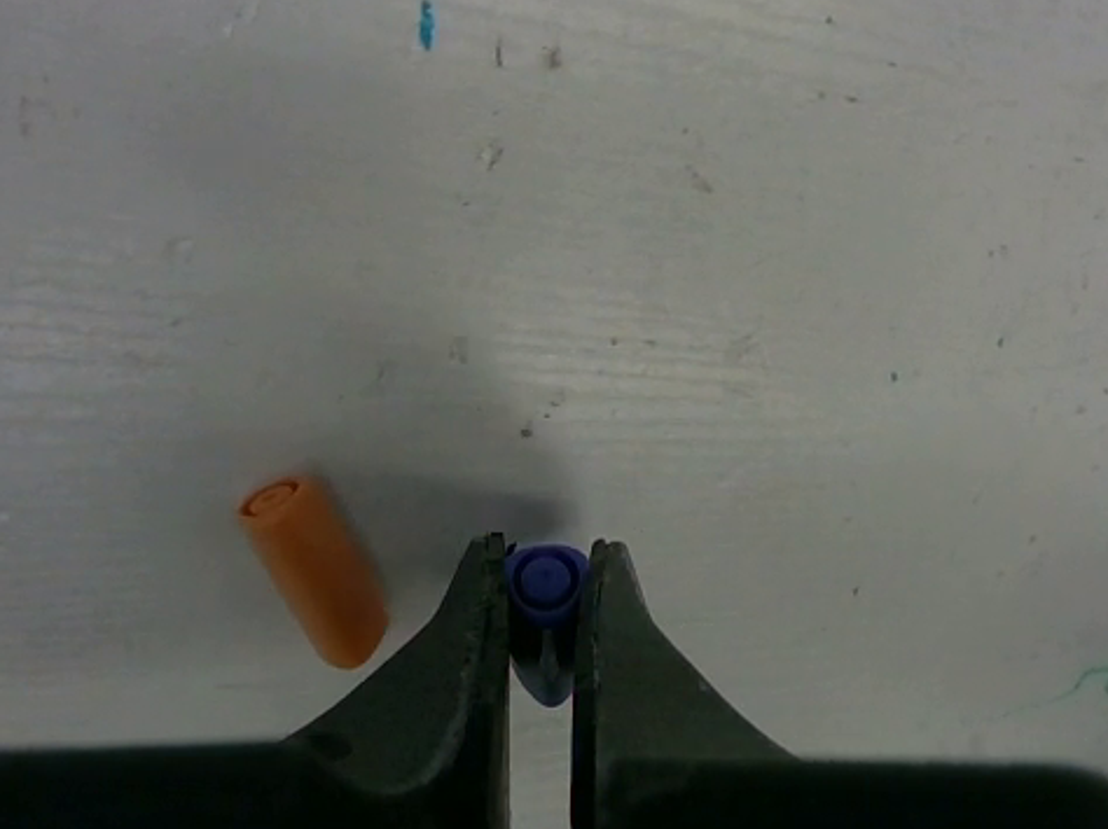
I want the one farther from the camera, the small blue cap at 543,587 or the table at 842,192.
That would be the table.
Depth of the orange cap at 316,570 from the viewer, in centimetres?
14.1 cm or so.
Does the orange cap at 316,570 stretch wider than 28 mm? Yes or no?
no
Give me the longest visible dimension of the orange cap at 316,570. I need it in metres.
close to 0.033 m
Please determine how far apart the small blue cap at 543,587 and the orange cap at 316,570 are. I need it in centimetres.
Roughly 4.0 cm.
